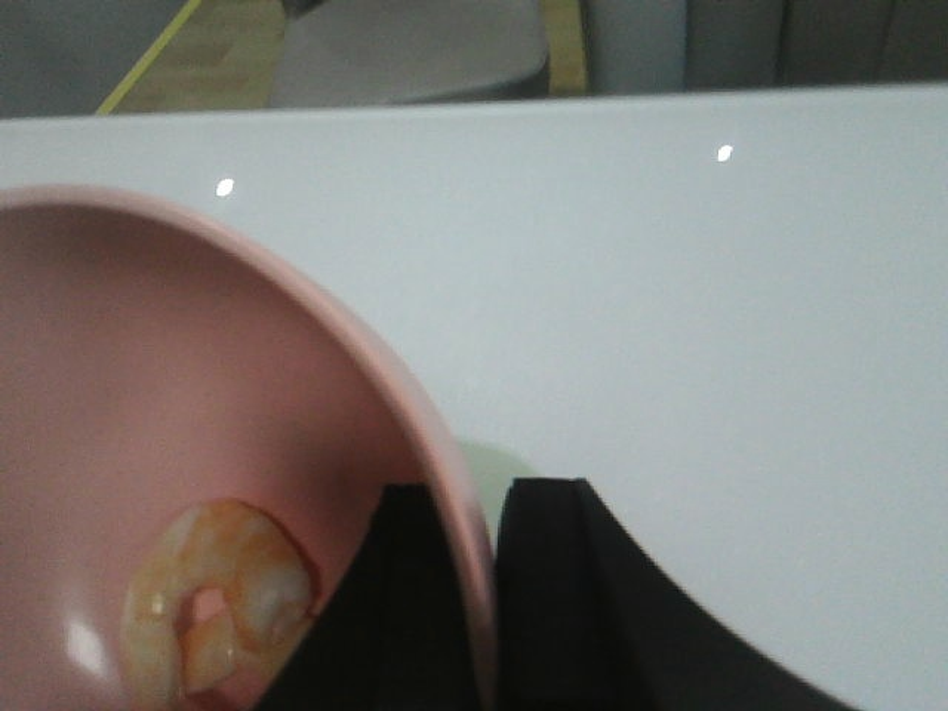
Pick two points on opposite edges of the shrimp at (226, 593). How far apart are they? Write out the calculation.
Real size ≈ 4.2 cm
Edge pixels: (120, 629), (304, 567)
Size in pixels = √((304 - 120)² + (629 - 567)²) = 194 px
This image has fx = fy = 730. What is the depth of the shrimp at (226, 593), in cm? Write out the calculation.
Depth = focal length · real size / size in pixels = 730 · 4.2 / 194 = 15.8 cm
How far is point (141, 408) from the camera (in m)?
0.155
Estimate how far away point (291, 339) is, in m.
0.138
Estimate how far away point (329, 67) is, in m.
1.217
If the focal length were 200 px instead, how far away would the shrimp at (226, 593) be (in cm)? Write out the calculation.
Depth = focal length · real size / size in pixels = 200 · 4.2 / 194 = 4.3 cm
